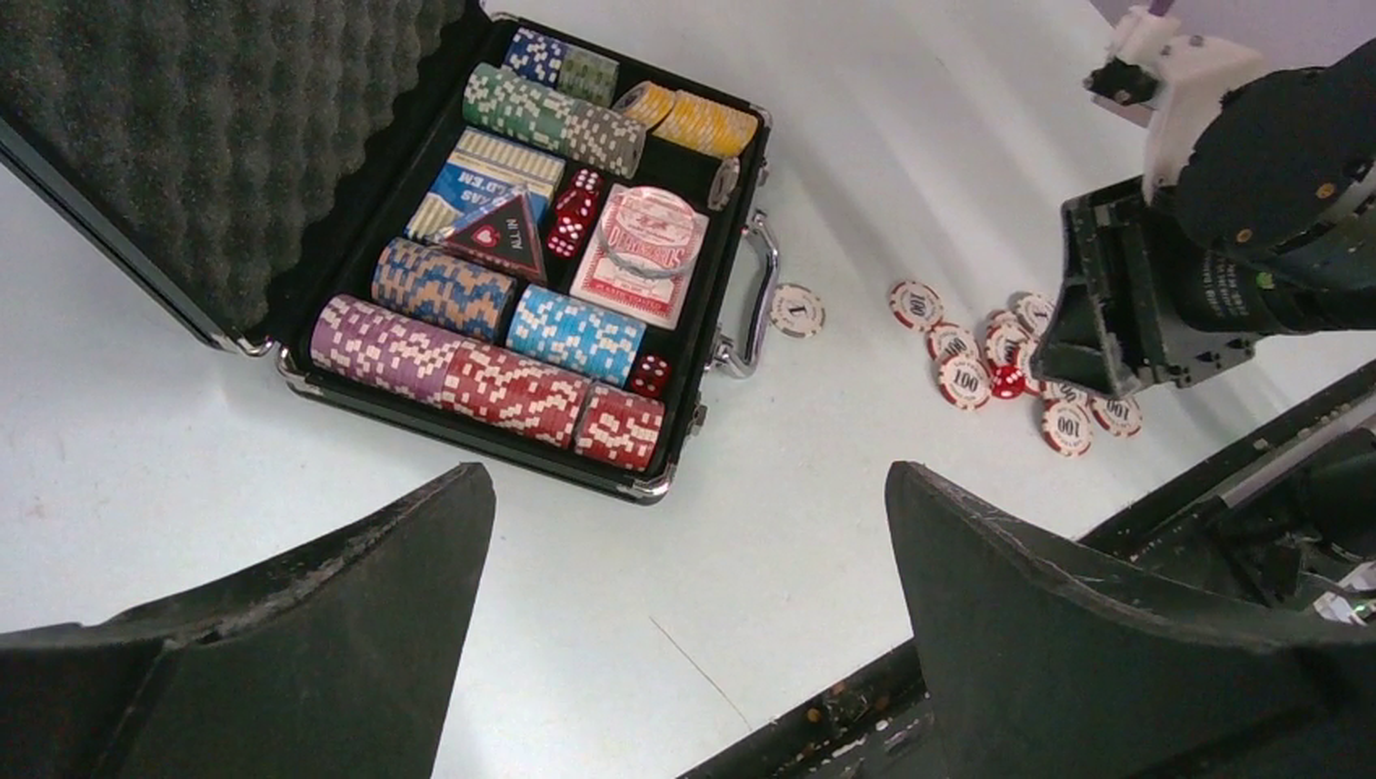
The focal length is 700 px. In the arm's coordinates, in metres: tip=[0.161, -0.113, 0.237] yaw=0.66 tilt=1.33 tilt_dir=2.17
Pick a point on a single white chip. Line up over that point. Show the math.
Single white chip: at (795, 310)
Spot straight below the gripper: (587, 618)
Gap right in the image ≈ 0.126 m
Gap up in the image ≈ 0.200 m
Image right, in the arm's axes = (cos(yaw), sin(yaw)) = (cos(0.66), sin(0.66)) = (0.790, 0.613)
Image up, in the arm's axes = (-sin(yaw), cos(yaw)) = (-0.613, 0.790)
Move = gap right × image right + gap up × image up = 0.126 × (0.790, 0.613) + 0.200 × (-0.613, 0.790) = (-0.023, 0.235) m
Goal = tip + move = (0.161, -0.113) + (-0.023, 0.235) = (0.138, 0.122) m
Length of the move = √((-0.023)² + 0.235²) = 0.236 m
Lined up before moving (within 0.02 m)? 0.236 ≥ 0.02, so no
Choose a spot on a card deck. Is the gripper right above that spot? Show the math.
Card deck: at (641, 250)
Spot straight below the gripper: (587, 618)
Gap right in the image ≈ 0.018 m
Gap up in the image ≈ 0.210 m
Image right, in the arm's axes = (cos(yaw), sin(yaw)) = (cos(0.66), sin(0.66)) = (0.790, 0.613)
Image up, in the arm's axes = (-sin(yaw), cos(yaw)) = (-0.613, 0.790)
Move = gap right × image right + gap up × image up = 0.018 × (0.790, 0.613) + 0.210 × (-0.613, 0.790) = (-0.115, 0.177) m
Goal = tip + move = (0.161, -0.113) + (-0.115, 0.177) = (0.046, 0.064) m
Length of the move = √((-0.115)² + 0.177²) = 0.211 m
Lined up (within 0.02 m)? 0.211 ≥ 0.02, so no
